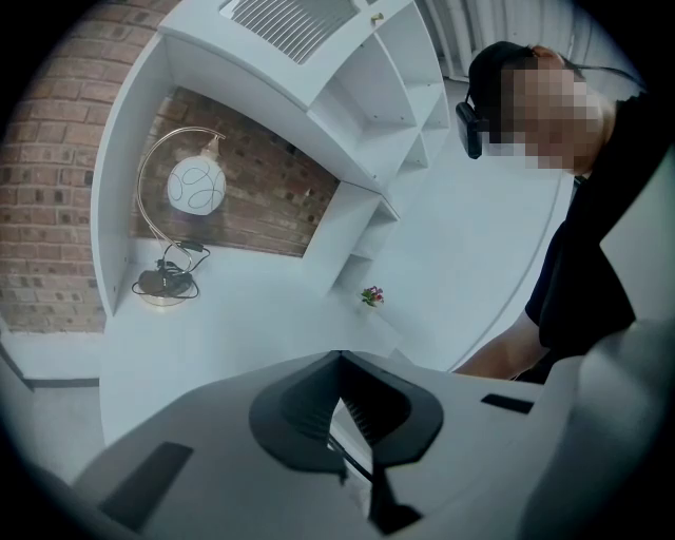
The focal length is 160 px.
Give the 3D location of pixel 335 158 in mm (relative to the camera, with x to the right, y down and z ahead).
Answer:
(-6, -349, 437)

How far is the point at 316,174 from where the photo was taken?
2.237ft

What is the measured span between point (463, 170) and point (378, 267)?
853mm

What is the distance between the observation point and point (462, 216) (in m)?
0.761

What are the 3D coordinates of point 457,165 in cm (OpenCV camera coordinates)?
(75.9, -66.9, 75.7)

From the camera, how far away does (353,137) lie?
587 mm

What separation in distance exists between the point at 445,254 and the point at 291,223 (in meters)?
0.870

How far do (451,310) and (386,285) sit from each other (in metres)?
0.427

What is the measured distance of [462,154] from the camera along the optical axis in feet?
2.396

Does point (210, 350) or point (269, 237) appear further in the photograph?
point (269, 237)

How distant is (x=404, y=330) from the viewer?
92.6 cm

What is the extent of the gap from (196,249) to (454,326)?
118.1 cm

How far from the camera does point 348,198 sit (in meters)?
0.657

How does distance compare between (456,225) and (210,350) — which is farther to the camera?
(456,225)

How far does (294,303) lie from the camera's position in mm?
584

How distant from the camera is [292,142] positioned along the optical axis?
1.462ft

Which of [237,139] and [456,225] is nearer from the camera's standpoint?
[237,139]
